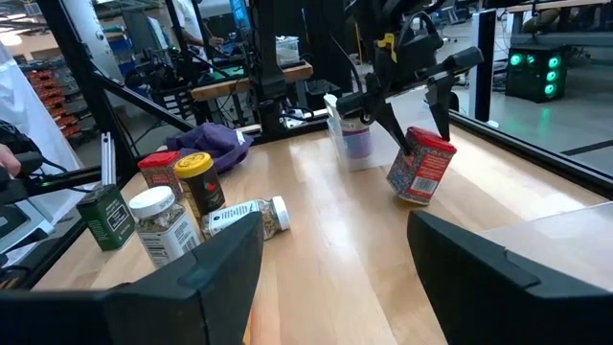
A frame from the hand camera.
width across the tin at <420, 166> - 0.065m
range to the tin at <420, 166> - 0.395m
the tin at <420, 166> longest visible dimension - 0.095m
